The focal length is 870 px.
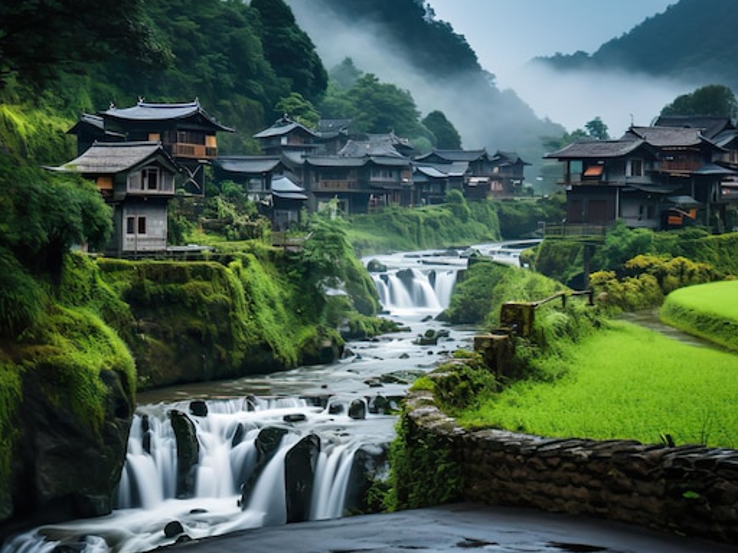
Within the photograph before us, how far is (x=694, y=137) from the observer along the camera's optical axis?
187 feet

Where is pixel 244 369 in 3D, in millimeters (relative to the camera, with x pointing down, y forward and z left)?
(3590, 33323, 4816)

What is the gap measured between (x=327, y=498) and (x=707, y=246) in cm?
3590

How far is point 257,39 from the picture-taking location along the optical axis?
77425 millimetres

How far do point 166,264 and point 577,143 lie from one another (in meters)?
33.8

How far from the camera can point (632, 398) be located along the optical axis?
49.2ft

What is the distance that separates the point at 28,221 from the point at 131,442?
7436 mm

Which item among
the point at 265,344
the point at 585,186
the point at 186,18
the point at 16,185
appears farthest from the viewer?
the point at 186,18

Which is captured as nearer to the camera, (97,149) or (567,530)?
(567,530)

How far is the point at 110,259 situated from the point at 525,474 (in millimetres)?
23306

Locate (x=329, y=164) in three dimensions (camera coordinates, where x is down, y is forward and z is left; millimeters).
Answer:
(-9240, 71488, 3284)

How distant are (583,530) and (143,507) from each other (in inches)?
564

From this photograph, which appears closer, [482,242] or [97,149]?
[97,149]

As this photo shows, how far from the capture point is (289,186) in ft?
198

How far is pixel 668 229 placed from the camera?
5609 cm

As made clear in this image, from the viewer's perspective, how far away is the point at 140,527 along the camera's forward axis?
19522 millimetres

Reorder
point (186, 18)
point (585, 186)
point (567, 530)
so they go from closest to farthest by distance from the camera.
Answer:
point (567, 530), point (585, 186), point (186, 18)

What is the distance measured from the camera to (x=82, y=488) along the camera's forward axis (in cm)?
1936

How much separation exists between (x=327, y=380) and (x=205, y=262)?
6713mm

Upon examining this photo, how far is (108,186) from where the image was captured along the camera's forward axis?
115 feet

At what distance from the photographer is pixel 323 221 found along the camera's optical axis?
131ft

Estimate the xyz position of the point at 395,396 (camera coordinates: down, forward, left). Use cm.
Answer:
(379, 2735, -84)

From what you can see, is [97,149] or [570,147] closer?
[97,149]
